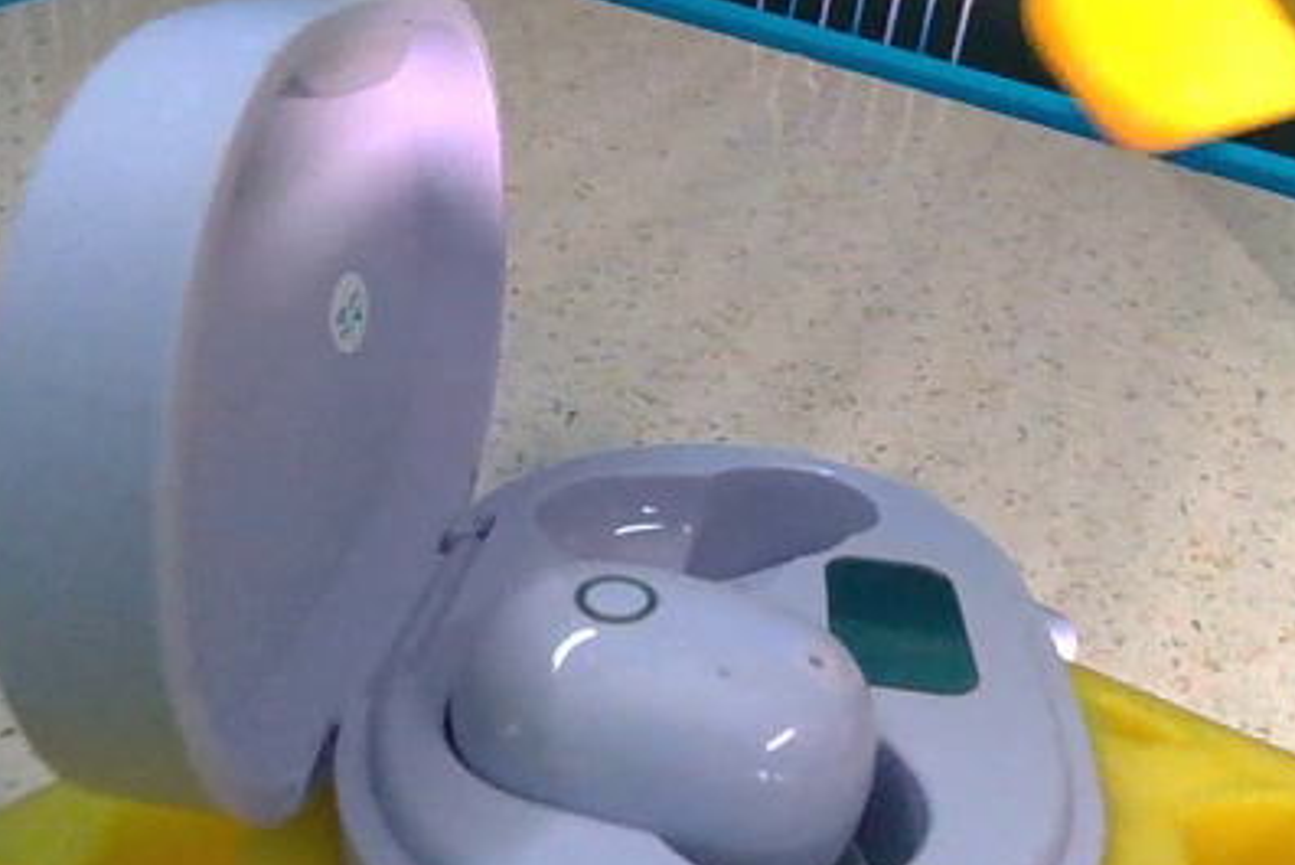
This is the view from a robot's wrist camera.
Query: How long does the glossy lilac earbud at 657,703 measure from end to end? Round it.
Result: 0.02 meters
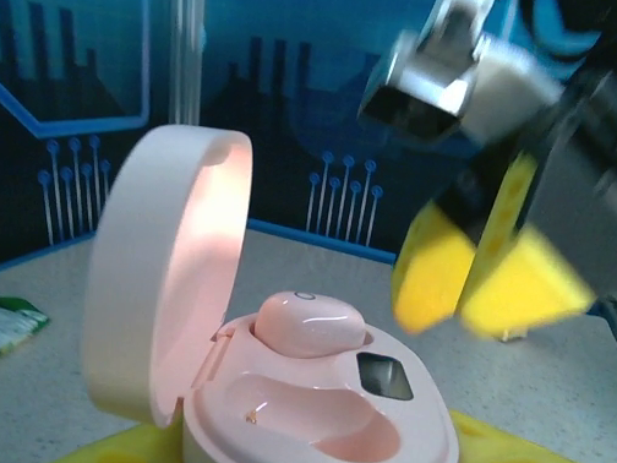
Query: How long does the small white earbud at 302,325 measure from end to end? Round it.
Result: 0.02 meters
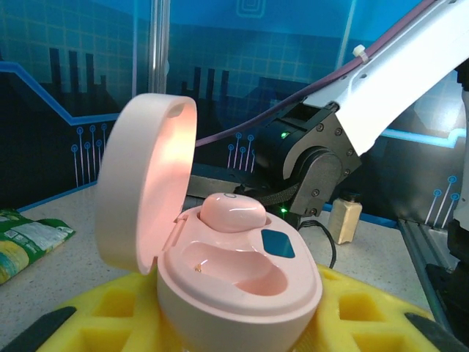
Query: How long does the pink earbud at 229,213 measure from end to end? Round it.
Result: 0.02 meters
